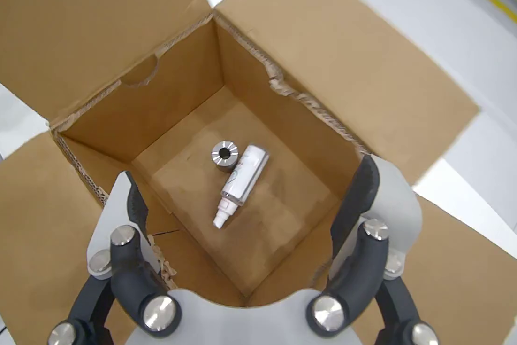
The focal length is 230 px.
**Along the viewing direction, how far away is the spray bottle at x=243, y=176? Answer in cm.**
About 33.6 centimetres.

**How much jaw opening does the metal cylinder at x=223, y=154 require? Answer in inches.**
About 1.5 inches.

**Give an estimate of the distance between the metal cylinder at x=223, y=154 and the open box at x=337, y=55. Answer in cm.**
About 20.4 centimetres.

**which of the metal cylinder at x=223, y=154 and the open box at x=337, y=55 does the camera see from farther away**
The metal cylinder.

